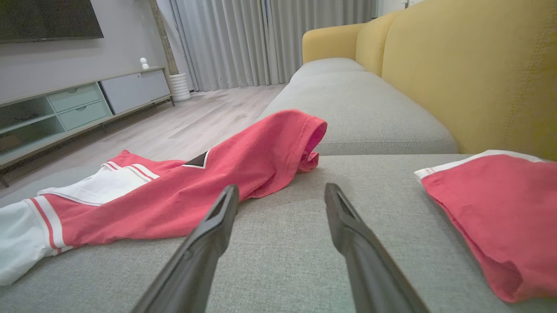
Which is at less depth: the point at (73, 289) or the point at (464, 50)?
the point at (73, 289)
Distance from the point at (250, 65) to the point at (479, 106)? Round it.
138 in
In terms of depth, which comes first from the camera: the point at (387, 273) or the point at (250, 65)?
the point at (387, 273)
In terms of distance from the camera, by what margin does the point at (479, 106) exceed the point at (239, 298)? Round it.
11 in
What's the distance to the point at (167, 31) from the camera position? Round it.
124 in
